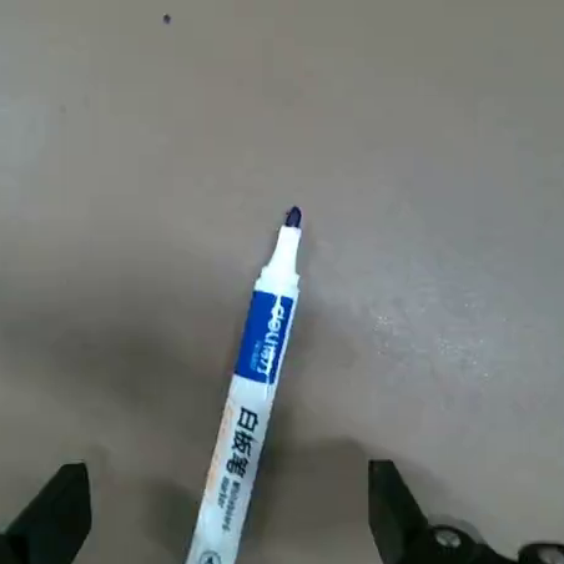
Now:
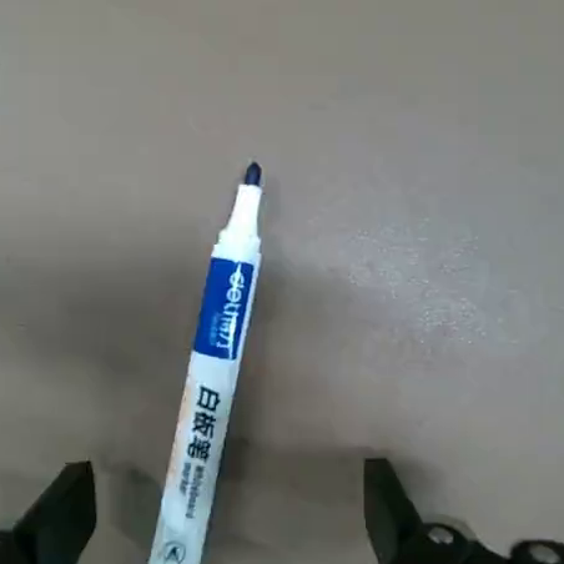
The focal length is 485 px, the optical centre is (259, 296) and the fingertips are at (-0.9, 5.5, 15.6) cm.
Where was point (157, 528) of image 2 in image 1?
[194, 539]
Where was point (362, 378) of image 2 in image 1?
[387, 404]
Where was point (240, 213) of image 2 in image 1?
[281, 252]
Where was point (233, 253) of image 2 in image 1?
[274, 288]
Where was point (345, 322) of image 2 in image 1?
[372, 353]
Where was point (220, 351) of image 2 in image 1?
[259, 375]
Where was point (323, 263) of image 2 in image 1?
[354, 299]
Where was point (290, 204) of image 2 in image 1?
[325, 245]
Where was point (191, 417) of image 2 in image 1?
[231, 436]
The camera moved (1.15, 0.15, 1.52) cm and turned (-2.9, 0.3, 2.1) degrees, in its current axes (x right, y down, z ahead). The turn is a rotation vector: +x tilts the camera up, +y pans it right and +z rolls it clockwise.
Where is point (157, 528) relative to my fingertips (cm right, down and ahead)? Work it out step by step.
In image 1: (194, 539)
Lens distortion: small
With the camera's turn undone = (194, 539) rotated by (2.9, -0.3, -2.1) degrees = (201, 511)
Shift in x = 201 - 157 = 44 px
Pixels from centre = 201 - 259 = -58 px
Depth = (focal length * move right - pixels from centre * move ahead) / shift = (485 * 1.15 - (-58) * 1.52) / 44 = (557.75 - (-88.16)) / 44 = 645.91 / 44 = 14.7 cm
Right of the camera = (x - centre x) * depth / focal length = (157 - 259) * 14.7 / 485 = -3.1 cm
Down from the camera = (y - centre y) * depth / focal length = (528 - 296) * 14.7 / 485 = 7.0 cm
From the fingertips = (right, down, depth) - fingertips = (-3.1, 7.0, 14.7) - (-0.9, 5.5, 15.6) = (-2.2, 1.5, -0.9) cm
Between the fingers? maybe
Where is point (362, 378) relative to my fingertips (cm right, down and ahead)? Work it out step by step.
In image 1: (387, 404)
Lens distortion: small
With the camera's turn undone = (387, 404) rotated by (2.9, -0.3, -2.1) degrees = (386, 374)
Shift in x = 386 - 362 = 24 px
Pixels from centre = 386 - 259 = 127 px
Depth = (focal length * move right - pixels from centre * move ahead) / shift = (485 * 1.15 - 127 * 1.52) / 24 = (557.75 - 193.04) / 24 = 364.71 / 24 = 15.2 cm
Right of the camera = (x - centre x) * depth / focal length = (362 - 259) * 15.2 / 485 = 3.2 cm
Down from the camera = (y - centre y) * depth / focal length = (378 - 296) * 15.2 / 485 = 2.6 cm
From the fingertips = (right, down, depth) - fingertips = (3.2, 2.6, 15.2) - (-0.9, 5.5, 15.6) = (4.1, -2.9, -0.4) cm
Between the fingers? no
